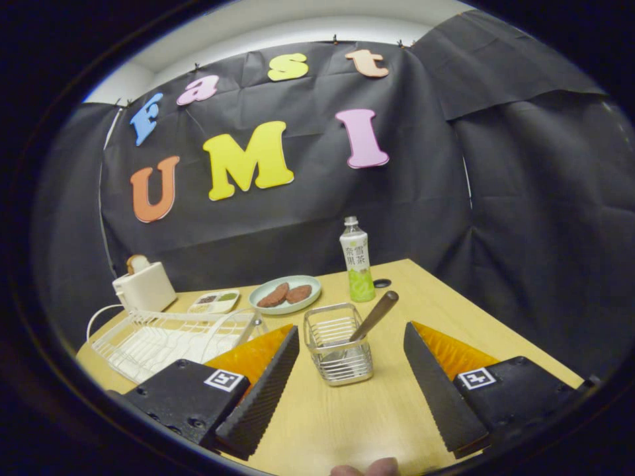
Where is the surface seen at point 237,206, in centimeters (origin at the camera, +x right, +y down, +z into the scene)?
(-29.8, -13.2, 74.3)

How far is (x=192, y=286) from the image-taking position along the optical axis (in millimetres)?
776

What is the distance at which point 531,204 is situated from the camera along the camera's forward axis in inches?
16.80

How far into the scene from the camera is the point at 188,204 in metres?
0.731

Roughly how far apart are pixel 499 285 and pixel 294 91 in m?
1.276

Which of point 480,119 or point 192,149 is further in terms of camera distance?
point 192,149

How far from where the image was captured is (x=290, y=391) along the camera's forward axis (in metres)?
0.222

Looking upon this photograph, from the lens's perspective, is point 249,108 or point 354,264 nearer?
point 354,264

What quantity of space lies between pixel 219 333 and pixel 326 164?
68.6cm

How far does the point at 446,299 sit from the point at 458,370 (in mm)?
383

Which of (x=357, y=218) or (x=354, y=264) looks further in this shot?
(x=357, y=218)

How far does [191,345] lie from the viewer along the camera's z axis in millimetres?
344

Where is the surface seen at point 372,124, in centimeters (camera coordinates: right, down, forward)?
(19.5, -51.5, 70.3)

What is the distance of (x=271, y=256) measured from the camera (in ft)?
2.530

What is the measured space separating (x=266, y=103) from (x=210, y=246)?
0.691 meters

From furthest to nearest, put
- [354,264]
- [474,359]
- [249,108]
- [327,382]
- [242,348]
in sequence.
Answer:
[249,108] → [354,264] → [327,382] → [242,348] → [474,359]

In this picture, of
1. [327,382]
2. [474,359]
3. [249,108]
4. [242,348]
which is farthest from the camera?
[249,108]

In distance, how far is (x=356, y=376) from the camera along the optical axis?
0.703 ft

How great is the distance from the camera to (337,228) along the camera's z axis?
30.12 inches

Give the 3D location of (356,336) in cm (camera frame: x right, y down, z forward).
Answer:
(3.8, 12.3, 20.6)

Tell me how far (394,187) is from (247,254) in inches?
24.52

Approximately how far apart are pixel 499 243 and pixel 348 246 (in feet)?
2.180

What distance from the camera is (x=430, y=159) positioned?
2.358 ft
